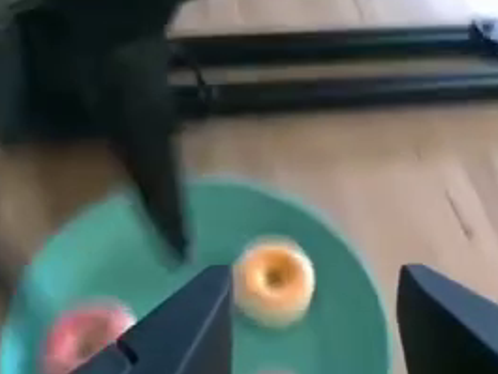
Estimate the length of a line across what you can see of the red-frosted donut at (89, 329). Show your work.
Physical size ≈ 4.3 cm
Edges: (44, 358), (123, 304)
Size in the image = √((123 - 44)² + (358 - 304)²) = 96 px
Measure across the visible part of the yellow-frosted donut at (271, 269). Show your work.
Physical size ≈ 4.5 cm
Edges: (274, 239), (274, 326)
Size in the image = 326 - 239 = 87 px
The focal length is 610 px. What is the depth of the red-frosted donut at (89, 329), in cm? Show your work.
Distance = focal length × physical size / size in the image = 610 × 4.3 / 96 = 27.3 cm
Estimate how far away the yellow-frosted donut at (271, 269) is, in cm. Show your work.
Distance = focal length × physical size / size in the image = 610 × 4.5 / 87 = 31.6 cm
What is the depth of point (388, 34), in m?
0.443
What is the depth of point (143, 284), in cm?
32.2
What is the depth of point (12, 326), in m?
0.288
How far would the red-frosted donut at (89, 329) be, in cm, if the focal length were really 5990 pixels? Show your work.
Distance = focal length × physical size / size in the image = 5990 × 4.3 / 96 = 268.3 cm
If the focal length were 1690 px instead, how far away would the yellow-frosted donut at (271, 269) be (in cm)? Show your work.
Distance = focal length × physical size / size in the image = 1690 × 4.5 / 87 = 87.4 cm
